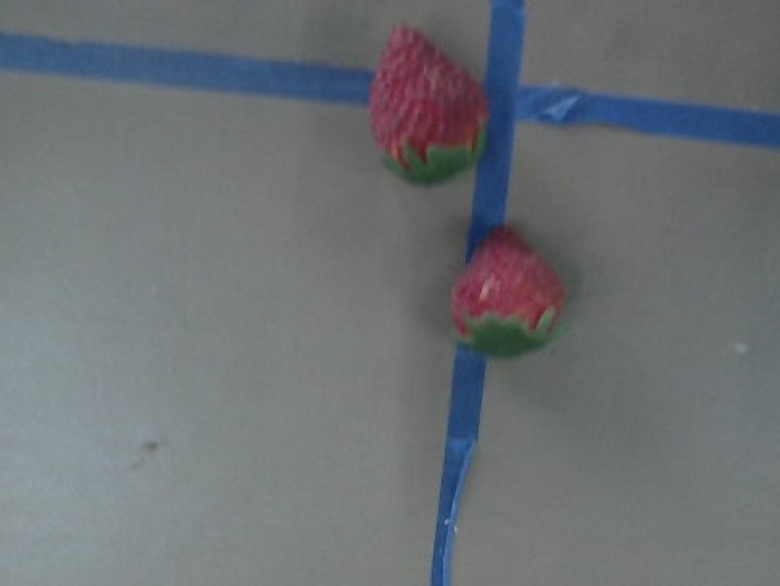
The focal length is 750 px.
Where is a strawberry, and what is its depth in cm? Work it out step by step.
Pixel: (427, 105)
Endpoints: (376, 75), (476, 159)
Span in pixels = √((476 − 376)² + (159 − 75)²) = 131 px
True span ≈ 3.3 cm
Distance from the camera = focal length × true span ÷ span in pixels = 750 × 3.3 ÷ 131 = 18.9 cm
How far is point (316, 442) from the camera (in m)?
0.23
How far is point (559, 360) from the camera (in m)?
0.23
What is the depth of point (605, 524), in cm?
24.0
